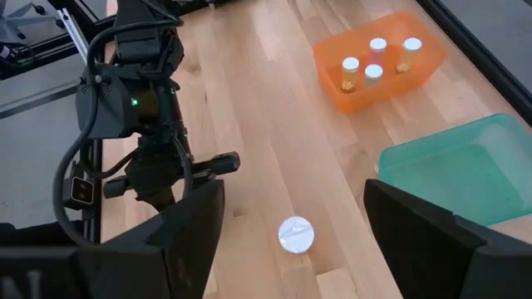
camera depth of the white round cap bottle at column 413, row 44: 17.6 inches
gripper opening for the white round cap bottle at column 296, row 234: 1.7 inches
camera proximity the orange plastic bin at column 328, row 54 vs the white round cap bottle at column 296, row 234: the white round cap bottle
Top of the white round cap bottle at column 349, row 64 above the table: 2.5 inches
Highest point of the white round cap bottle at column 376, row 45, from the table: 2.6 inches
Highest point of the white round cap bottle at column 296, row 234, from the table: 2.7 inches
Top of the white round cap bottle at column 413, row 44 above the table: 2.6 inches
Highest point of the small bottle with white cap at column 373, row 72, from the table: 2.5 inches
